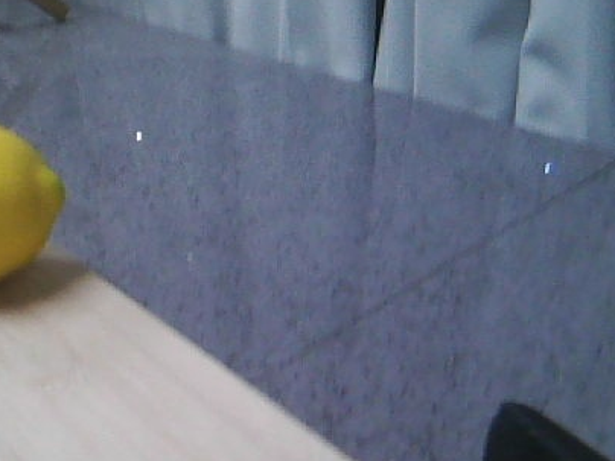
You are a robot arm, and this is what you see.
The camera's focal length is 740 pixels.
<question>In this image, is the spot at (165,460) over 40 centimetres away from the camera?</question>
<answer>Nope.</answer>
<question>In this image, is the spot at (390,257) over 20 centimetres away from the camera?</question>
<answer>Yep.</answer>
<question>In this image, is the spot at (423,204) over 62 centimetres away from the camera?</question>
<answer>Nope.</answer>
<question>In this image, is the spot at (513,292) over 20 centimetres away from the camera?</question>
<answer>Yep.</answer>
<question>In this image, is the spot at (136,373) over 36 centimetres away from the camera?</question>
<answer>Nope.</answer>
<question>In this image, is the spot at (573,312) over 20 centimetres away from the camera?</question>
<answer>Yep.</answer>
